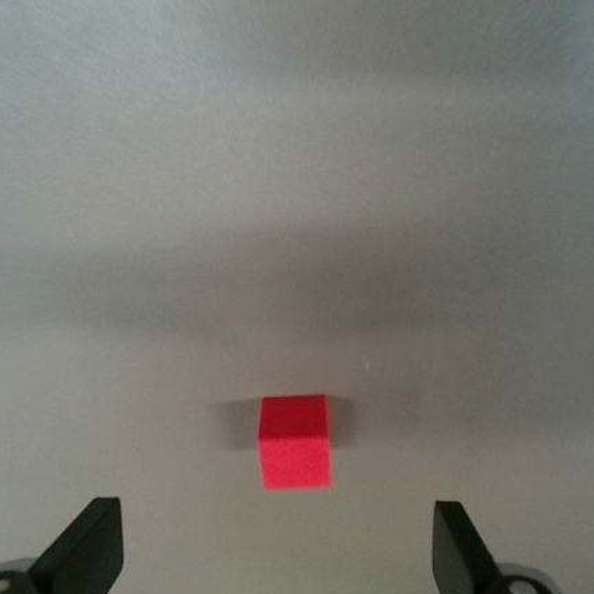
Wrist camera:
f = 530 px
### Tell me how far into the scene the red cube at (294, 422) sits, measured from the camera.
267 millimeters

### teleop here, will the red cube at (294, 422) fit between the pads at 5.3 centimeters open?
Yep

